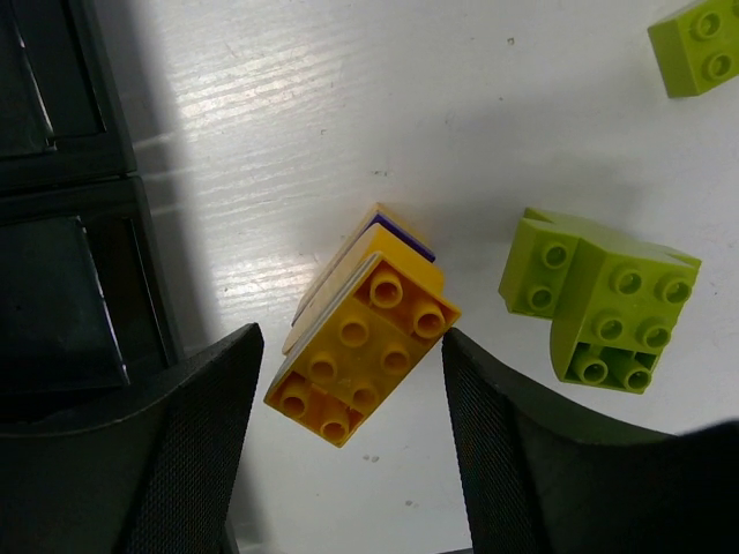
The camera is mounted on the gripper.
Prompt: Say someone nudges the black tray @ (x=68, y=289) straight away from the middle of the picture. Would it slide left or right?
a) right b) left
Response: b)

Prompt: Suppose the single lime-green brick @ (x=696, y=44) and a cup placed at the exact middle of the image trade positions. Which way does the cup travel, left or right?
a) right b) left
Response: a)

